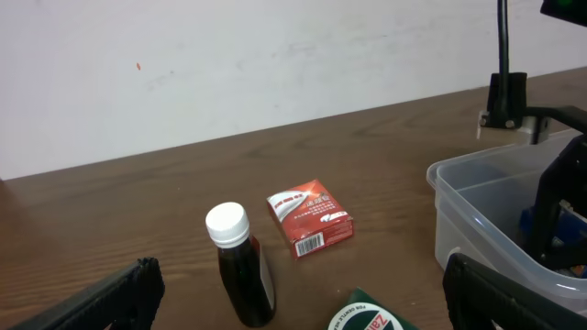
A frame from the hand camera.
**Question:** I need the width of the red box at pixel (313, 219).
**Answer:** About 6.8 cm across.

